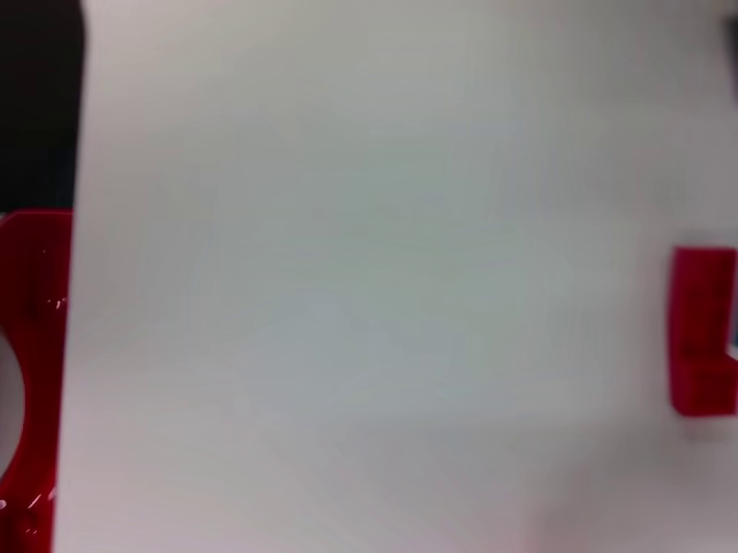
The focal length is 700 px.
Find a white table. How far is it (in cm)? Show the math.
Pixel: (369, 289)
Endpoints: (73, 276), (669, 276)
Size in pixels = 669 - 73 = 596 px
Real size ≈ 18.0 cm
Depth = focal length × real size / size in pixels = 700 × 18.0 / 596 = 21.1 cm
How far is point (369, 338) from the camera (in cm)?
21.1
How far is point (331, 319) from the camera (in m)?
0.21
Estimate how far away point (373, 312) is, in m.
0.21
